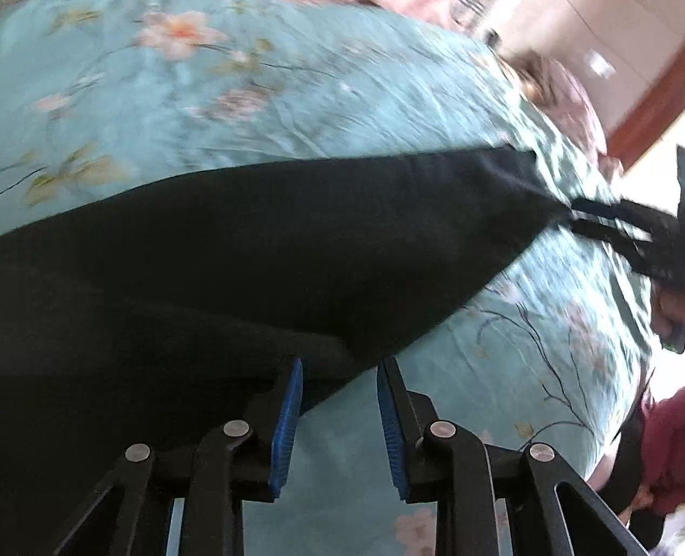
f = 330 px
Q1. Depth estimate for the pants at pixel (x=238, y=252), please.
[1] 182 mm [2] 262 mm [3] 376 mm [4] 127 mm
A1. [1]

Q2. I want the depth gap: how far behind the surface at (x=245, y=441) is the surface at (x=464, y=108)?
[1] 2411 mm [2] 615 mm [3] 311 mm [4] 1218 mm
A2. [3]

Q3. Tell me the distance between the camera and the surface at (x=474, y=292).
[1] 471 mm [2] 226 mm
A3. [2]

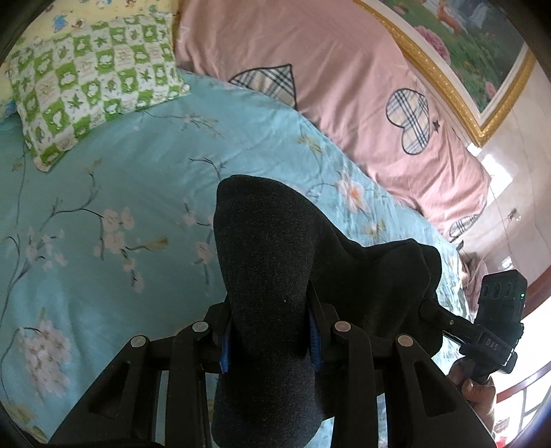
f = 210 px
Q4. Depth estimate for the bed at pixel (x=103, y=179), please.
[1] 404 mm [2] 203 mm
A4. [2]

Q5. I want the depth gap: how far behind the pants at pixel (x=265, y=261) is the surface at (x=271, y=49)?
[1] 130 mm [2] 260 mm
A5. [2]

Q6. Tell me the distance between the camera and the surface at (x=163, y=168).
[1] 264 mm [2] 380 mm
A6. [1]

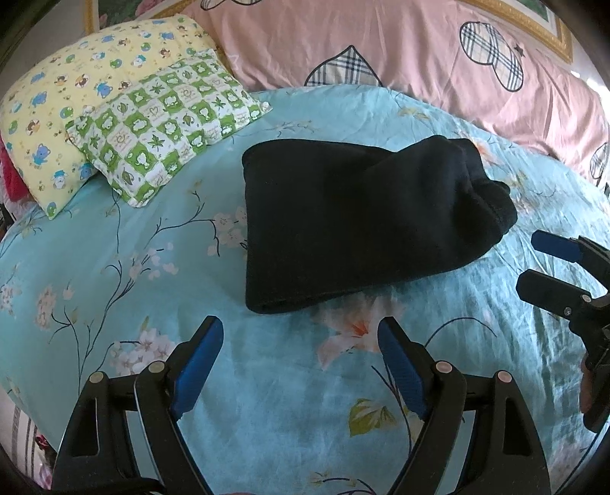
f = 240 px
Q7. Depth estimate for the black pants at pixel (x=355, y=221), please.
[1] 166 mm [2] 102 mm
A7. [1]

Q8. I want the depth gap: how far behind the turquoise floral bedsheet at pixel (x=114, y=267) is the green checked pillow at pixel (x=164, y=126)?
[1] 93 mm [2] 46 mm
A8. [1]

Q9. Tell me the distance between the camera and the surface at (x=230, y=197).
[1] 269 mm [2] 149 mm [3] 485 mm [4] 873 mm
A9. [1]

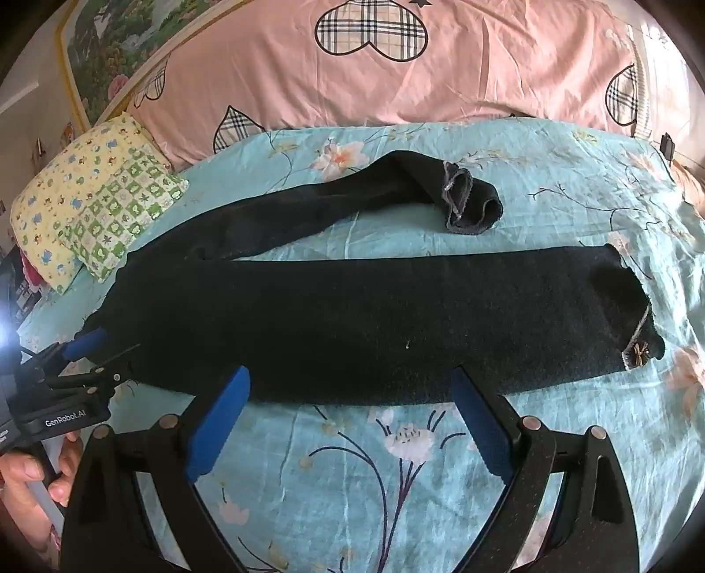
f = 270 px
Q10. Depth estimate for the pink quilt at pixel (x=440, y=88), please.
[1] 38 mm [2] 174 mm [3] 373 mm [4] 82 mm
A10. [3]

Q11. I want the depth gap: how far behind the bed at pixel (x=396, y=485) is the surface at (x=350, y=187)?
[1] 114 mm [2] 380 mm [3] 62 mm [4] 208 mm
A11. [4]

Q12. Tell me the distance between the camera and the surface at (x=470, y=327).
[1] 36 mm [2] 73 mm [3] 150 mm [4] 17 mm
A12. [3]

